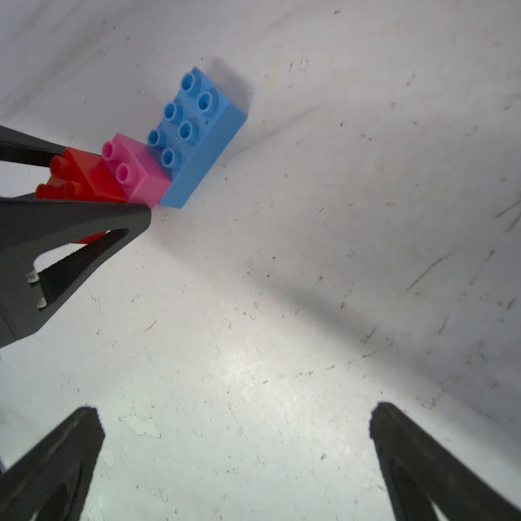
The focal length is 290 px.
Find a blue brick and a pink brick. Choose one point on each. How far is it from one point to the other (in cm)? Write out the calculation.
Blue brick: at (203, 148), depth ≈ 15.2 cm
Pink brick: at (143, 180), depth ≈ 14.2 cm
Difference across the image ≈ 3.3 cm
Depth difference = 15.2 − 14.2 = 1.0 cm
Straight-line distance = √(difference across the image² + depth difference²) = √(3.3² + 1.0²) = 3.4 cm
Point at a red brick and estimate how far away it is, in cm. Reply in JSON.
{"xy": [95, 178], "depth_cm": 13.7}
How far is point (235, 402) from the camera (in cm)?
15.8
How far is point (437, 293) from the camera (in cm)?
11.2
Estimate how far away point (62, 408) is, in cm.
24.7
